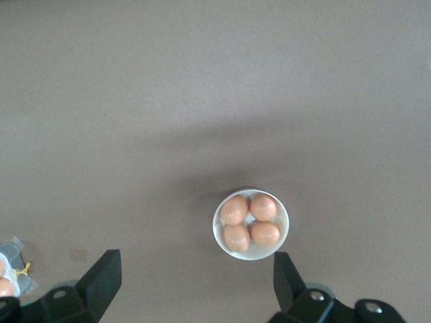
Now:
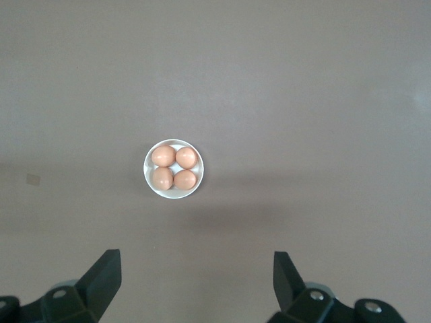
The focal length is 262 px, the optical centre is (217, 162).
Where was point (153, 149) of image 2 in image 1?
[221, 206]
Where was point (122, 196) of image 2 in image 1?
[186, 259]
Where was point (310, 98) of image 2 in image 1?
[409, 105]
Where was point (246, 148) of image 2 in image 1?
[331, 180]
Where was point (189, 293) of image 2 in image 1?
out of view
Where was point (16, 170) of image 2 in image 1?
[56, 247]
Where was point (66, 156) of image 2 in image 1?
[111, 223]
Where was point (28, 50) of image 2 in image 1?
[41, 103]
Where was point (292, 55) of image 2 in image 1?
[382, 52]
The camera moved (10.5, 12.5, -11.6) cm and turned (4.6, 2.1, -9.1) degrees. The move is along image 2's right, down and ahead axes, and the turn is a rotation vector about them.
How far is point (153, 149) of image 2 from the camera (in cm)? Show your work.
Match in image 1: (221, 206)
Lens distortion: small
With the camera's turn undone = (221, 206) rotated by (-4.6, -2.1, 9.1) degrees = (203, 227)
Disparity in y = 227 - 149 = 78 px
Pixels from centre = 227 - 162 = 65 px
Depth = (focal length * move down - pixels from centre * move ahead) / disparity = (262 * 12.5 - 65 * (-11.6)) / 78 = (3275 - (-754)) / 78 = 4029 / 78 = 51.7 cm
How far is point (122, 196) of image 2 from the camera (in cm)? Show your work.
Match in image 1: (186, 259)
Lens distortion: small
With the camera's turn undone = (186, 259) rotated by (-4.6, -2.1, 9.1) degrees = (158, 277)
Disparity in y = 277 - 196 = 81 px
Pixels from centre = 277 - 162 = 115 px
Depth = (focal length * move down - pixels from centre * move ahead) / disparity = (262 * 12.5 - 115 * (-11.6)) / 81 = (3275 - (-1334)) / 81 = 4609 / 81 = 56.9 cm
